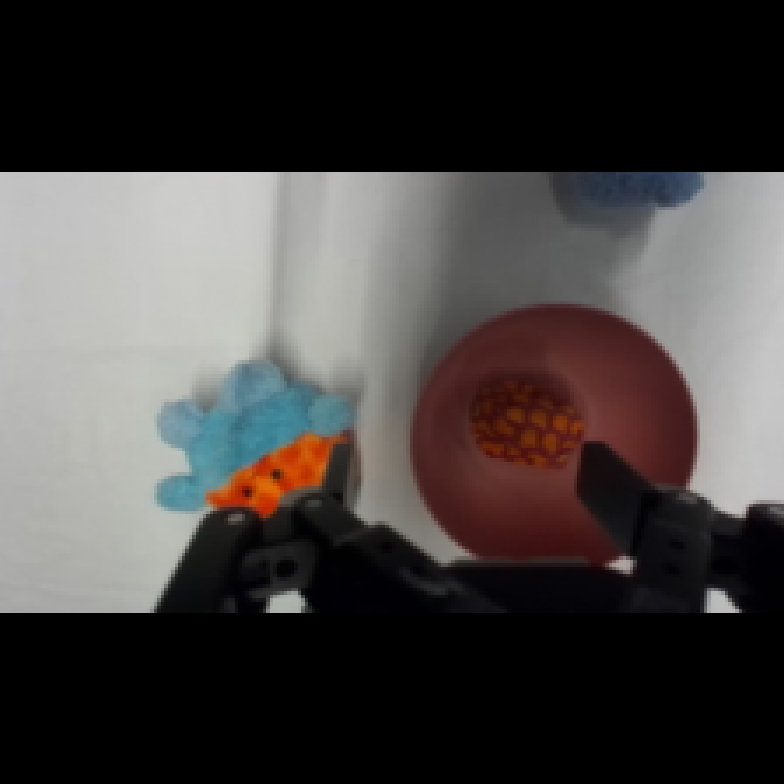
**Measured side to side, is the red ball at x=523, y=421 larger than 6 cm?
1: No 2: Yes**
2

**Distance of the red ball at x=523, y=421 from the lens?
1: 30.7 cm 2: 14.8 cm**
1

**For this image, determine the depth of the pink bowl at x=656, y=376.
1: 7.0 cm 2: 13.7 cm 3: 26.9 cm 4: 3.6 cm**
3

